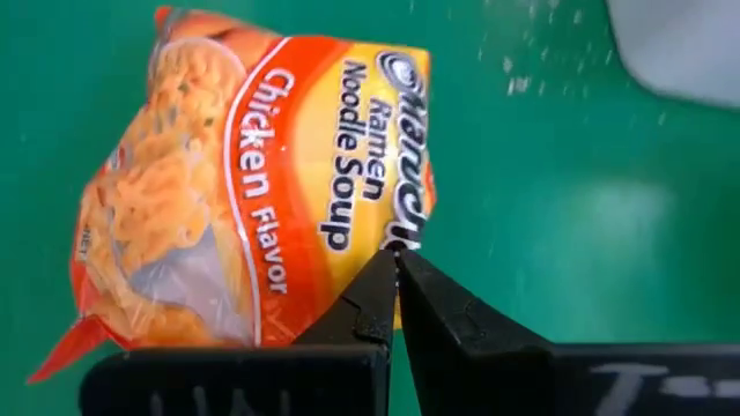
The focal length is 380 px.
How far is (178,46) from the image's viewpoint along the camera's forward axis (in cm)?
12.4

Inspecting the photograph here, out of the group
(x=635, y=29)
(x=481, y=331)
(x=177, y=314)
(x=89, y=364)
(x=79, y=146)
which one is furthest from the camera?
(x=635, y=29)

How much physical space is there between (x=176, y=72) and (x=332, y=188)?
0.063m

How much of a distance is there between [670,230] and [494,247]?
0.337ft

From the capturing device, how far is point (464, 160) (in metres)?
0.177

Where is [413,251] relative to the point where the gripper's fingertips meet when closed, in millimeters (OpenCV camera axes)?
(3, -6, 3)

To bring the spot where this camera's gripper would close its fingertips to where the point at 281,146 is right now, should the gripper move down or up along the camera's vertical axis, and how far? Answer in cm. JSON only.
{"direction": "up", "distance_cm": 3.6}

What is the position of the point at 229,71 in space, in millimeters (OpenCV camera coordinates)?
(-43, -43, 117)

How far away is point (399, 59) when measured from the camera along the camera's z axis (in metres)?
0.140

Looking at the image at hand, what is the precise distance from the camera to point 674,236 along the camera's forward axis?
189 millimetres

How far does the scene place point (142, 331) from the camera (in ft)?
0.313

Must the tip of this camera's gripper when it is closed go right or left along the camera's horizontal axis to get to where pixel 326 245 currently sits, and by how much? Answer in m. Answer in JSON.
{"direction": "left", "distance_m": 0.022}

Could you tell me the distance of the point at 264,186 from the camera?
0.103m

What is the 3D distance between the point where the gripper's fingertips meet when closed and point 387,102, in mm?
57

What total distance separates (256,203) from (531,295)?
0.398 feet

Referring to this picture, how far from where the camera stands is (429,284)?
8.2cm

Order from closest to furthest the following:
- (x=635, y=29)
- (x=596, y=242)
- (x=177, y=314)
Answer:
(x=177, y=314) → (x=596, y=242) → (x=635, y=29)

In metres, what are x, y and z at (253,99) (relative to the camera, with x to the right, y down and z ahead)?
(-0.034, -0.032, 0.113)

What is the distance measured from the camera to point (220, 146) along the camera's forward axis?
105 mm

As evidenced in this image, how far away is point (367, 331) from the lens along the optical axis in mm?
63

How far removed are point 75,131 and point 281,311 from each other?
4.47 inches

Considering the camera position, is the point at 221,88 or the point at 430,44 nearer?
the point at 221,88

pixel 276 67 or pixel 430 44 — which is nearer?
pixel 276 67

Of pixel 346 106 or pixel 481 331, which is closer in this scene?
pixel 481 331

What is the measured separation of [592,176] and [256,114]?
6.65 inches

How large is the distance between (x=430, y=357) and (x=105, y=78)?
16.6 centimetres

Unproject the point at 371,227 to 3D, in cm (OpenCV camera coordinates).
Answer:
(0.1, 0.5, 10.9)
